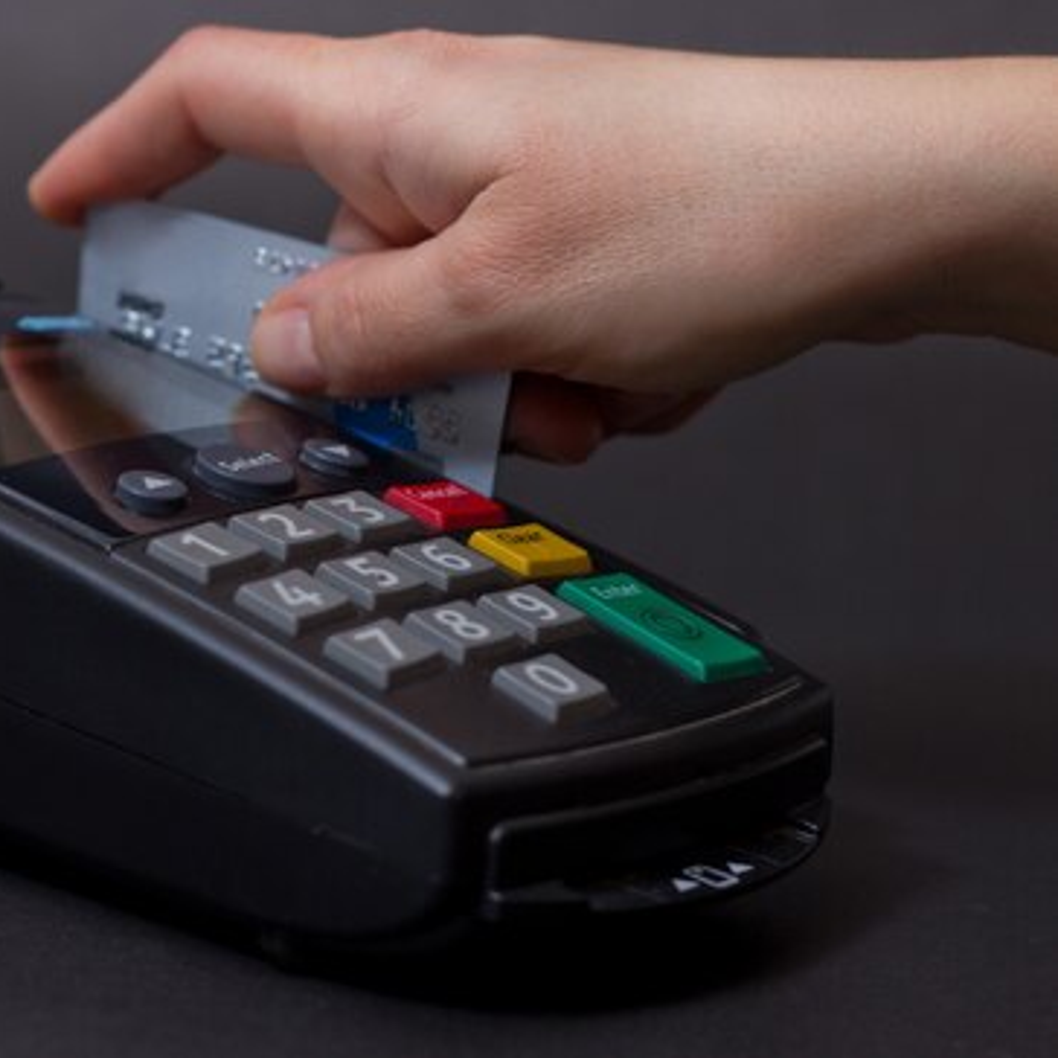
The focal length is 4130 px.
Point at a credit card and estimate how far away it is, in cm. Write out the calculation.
Pixel: (222, 303)
Edges: (85, 231), (498, 451)
Apparent size = √((498 - 85)² + (451 - 231)²) = 468 px
Actual size ≈ 6.7 cm
Distance from the camera = focal length × actual size / apparent size = 4130 × 6.7 / 468 = 59.1 cm
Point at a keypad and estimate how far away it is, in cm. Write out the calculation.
Pixel: (446, 600)
Edges: (149, 542), (765, 664)
Apparent size = √((765 - 149)² + (664 - 542)²) = 628 px
Actual size ≈ 7.6 cm
Distance from the camera = focal length × actual size / apparent size = 4130 × 7.6 / 628 = 50.0 cm
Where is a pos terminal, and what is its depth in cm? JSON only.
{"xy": [77, 603], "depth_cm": 49.9}
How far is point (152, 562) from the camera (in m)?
0.500
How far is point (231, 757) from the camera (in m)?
0.486
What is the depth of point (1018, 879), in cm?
53.2
